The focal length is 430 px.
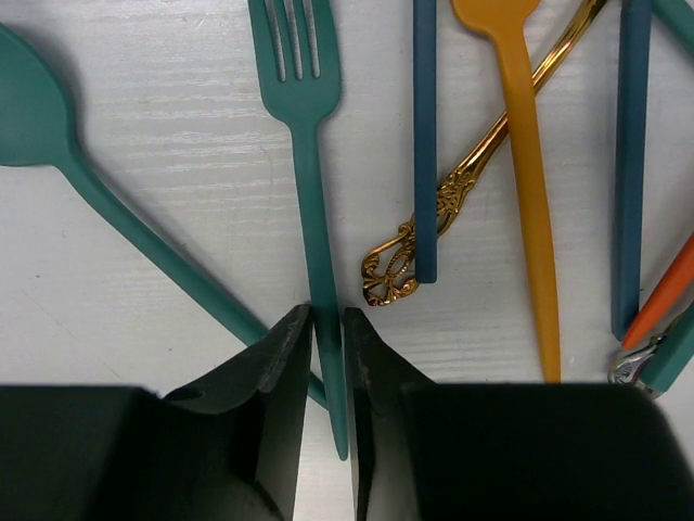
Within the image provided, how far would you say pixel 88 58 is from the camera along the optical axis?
0.117m

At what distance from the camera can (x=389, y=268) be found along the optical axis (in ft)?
0.457

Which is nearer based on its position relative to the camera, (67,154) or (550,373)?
(67,154)

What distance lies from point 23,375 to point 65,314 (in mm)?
38

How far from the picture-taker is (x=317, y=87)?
0.382 feet

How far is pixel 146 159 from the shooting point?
129 millimetres

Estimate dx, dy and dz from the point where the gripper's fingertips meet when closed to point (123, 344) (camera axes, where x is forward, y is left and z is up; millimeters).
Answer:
(9, 77, -12)

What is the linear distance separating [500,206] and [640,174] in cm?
3.9

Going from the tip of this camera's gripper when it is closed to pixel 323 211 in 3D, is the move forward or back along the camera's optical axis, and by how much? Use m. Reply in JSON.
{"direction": "back", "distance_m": 0.019}

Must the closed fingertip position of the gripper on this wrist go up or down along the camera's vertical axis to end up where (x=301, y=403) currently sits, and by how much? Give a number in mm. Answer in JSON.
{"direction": "down", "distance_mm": 27}

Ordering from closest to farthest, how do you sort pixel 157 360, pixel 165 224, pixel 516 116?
pixel 516 116, pixel 165 224, pixel 157 360

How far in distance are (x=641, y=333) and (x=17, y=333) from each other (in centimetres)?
22.0

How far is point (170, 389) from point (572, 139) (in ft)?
0.543

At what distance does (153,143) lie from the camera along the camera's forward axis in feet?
0.415

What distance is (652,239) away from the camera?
0.437 feet

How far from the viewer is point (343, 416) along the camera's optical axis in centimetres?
16.2

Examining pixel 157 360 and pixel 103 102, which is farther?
pixel 157 360

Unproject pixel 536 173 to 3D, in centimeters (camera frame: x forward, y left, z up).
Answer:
(11.9, -5.5, 2.7)

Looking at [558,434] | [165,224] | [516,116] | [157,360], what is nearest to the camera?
[558,434]

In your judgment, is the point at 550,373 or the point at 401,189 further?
the point at 550,373

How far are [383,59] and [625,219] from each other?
86mm

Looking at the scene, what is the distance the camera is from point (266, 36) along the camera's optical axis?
0.111 meters

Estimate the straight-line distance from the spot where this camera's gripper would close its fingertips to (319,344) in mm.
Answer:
11

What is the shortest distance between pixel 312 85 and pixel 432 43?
0.109 ft

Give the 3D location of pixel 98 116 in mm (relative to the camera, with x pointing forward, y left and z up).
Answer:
(124, 72, 44)

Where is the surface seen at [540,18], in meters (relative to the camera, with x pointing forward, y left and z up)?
(0.109, -0.051, 0.065)

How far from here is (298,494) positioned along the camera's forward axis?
190 millimetres
